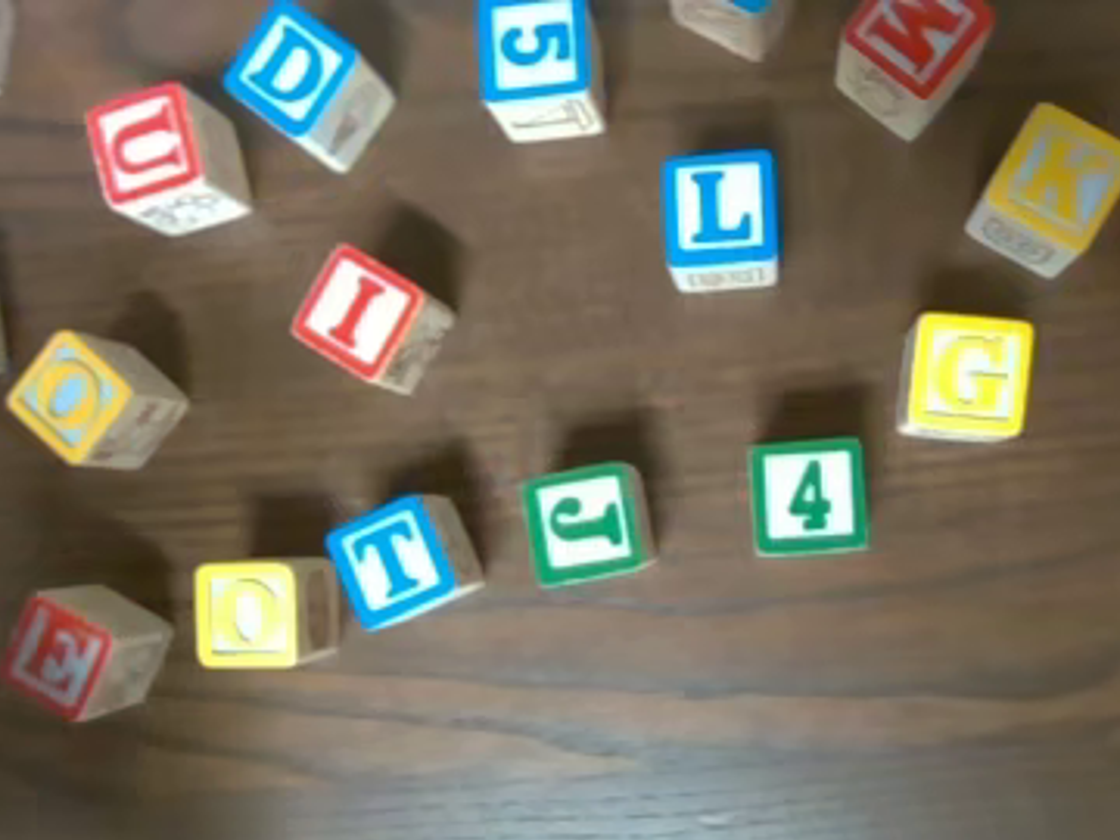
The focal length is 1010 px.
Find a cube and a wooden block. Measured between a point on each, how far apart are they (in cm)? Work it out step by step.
Cube: at (163, 138), depth ≈ 28.7 cm
Wooden block: at (101, 406), depth ≈ 29.1 cm
Gap in the image plane ≈ 7.9 cm
Depth gap = 29.1 - 28.7 = 0.4 cm
Distance = sqrt(gap in the image plane^2 + depth gap^2) = sqrt(7.9^2 + 0.4^2) = 7.9 cm
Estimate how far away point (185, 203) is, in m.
0.299
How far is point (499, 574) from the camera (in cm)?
31.3
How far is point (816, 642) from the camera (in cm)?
30.4
